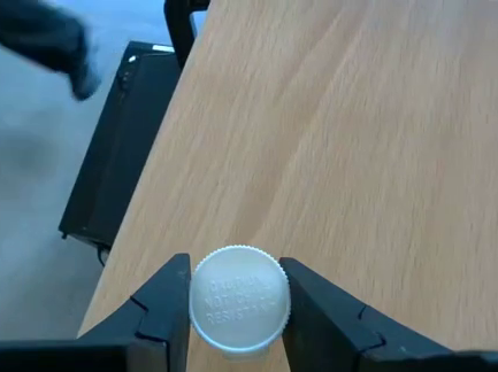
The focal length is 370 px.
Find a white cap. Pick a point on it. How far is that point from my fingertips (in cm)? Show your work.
Where the fingertips would meet: at (241, 275), depth ≈ 11.0 cm
White cap: at (238, 297), depth ≈ 9.5 cm
Forward = object depth - fingertip depth = 9.5 - 11.0 = -1.5 cm
Right of the fingertips ≈ -0.2 cm
Down from the fingertips ≈ 0.3 cm
Total distance = √(forward² + right² + down²) = √((-1.5)² + (-0.2)² + 0.3²) = 1.5 cm
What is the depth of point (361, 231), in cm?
15.9
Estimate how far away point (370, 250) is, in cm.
15.6
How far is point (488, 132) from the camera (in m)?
0.165
